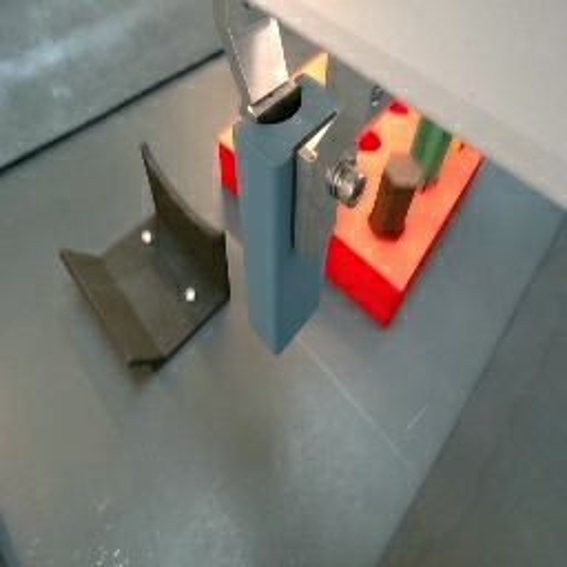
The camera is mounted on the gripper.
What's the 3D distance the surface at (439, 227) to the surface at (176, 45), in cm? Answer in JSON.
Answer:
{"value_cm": 42.0}
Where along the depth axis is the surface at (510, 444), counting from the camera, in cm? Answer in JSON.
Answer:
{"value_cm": 25.2}
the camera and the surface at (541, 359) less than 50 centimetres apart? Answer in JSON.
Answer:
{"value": true}
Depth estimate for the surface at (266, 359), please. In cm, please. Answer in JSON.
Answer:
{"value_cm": 31.9}
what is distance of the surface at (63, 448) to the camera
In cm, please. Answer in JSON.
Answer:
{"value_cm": 27.6}
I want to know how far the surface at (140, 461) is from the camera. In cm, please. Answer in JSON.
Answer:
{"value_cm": 27.5}
